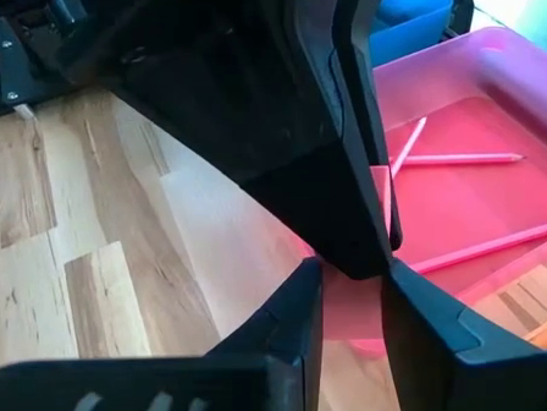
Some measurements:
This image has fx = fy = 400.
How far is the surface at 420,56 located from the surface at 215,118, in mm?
293 millimeters
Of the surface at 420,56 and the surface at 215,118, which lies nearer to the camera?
The surface at 215,118
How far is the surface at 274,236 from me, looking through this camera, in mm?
312 millimeters
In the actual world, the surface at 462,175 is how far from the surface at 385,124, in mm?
82 millimeters
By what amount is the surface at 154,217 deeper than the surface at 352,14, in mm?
238 millimeters
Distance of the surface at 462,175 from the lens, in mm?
319 millimeters
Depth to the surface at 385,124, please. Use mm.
352 millimeters
